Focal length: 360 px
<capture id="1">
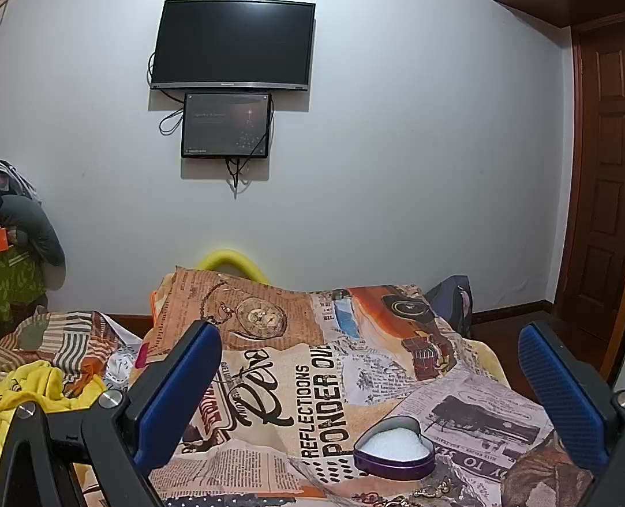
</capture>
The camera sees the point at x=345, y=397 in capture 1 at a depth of 54.3 cm.
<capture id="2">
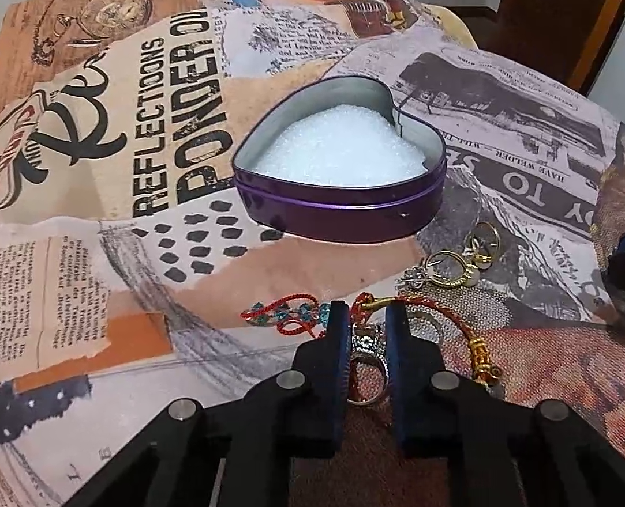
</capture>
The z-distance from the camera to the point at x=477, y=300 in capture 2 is 14.4 cm.
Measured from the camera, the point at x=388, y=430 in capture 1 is 44.1 cm away.
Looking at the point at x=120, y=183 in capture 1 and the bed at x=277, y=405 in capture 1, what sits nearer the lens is the bed at x=277, y=405 in capture 1.
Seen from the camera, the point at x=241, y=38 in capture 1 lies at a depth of 136.3 cm.
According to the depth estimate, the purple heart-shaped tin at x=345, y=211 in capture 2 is 15.0 cm from the camera.
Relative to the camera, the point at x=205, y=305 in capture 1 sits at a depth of 84.1 cm.
